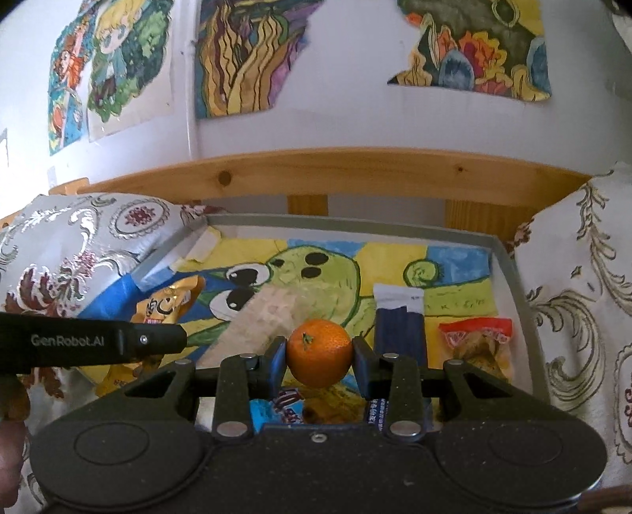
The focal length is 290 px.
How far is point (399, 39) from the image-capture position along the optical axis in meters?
0.287

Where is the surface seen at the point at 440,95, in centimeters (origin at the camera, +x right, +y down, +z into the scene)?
(15.5, -22.9, 30.9)

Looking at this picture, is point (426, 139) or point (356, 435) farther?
point (426, 139)

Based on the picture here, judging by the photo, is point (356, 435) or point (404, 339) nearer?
point (356, 435)

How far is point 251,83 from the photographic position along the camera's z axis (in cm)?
35.4

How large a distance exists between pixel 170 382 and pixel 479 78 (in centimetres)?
43.7

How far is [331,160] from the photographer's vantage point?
31.7 cm

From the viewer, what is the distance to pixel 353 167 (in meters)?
0.315

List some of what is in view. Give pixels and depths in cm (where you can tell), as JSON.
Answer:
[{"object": "wooden rail", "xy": [336, 174], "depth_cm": 32.3}, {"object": "small orange mandarin", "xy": [319, 358], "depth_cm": 12.1}, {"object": "dark blue packet", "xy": [399, 320], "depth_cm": 21.2}, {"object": "blue wrapper", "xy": [283, 405], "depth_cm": 14.5}, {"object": "gold packet", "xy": [168, 303]}, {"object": "red-topped packet", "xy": [476, 342], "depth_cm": 17.2}]

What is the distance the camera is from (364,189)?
32.3cm

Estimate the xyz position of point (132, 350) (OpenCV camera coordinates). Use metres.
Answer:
(-0.077, 0.032, 0.100)

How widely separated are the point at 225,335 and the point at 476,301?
20.6 cm

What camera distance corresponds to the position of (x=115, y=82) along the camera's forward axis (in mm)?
382

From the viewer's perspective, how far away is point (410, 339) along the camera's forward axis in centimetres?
19.5

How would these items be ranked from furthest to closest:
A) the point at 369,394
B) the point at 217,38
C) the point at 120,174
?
the point at 120,174 > the point at 217,38 > the point at 369,394

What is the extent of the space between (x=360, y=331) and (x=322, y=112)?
0.965 ft

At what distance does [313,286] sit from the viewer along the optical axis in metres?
0.274

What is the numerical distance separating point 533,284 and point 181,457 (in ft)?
0.825
